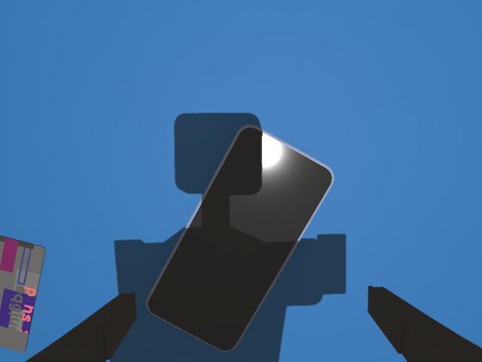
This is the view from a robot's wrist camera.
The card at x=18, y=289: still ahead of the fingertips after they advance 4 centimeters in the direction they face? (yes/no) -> yes
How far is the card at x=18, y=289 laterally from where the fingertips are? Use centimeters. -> 17.3 centimeters left
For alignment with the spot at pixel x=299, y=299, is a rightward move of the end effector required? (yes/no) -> yes
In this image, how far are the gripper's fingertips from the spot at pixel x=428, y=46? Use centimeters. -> ~20.0 centimeters
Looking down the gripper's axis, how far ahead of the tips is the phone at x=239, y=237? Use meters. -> ~0.080 meters
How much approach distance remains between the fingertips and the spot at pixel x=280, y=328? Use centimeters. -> ~8.6 centimeters
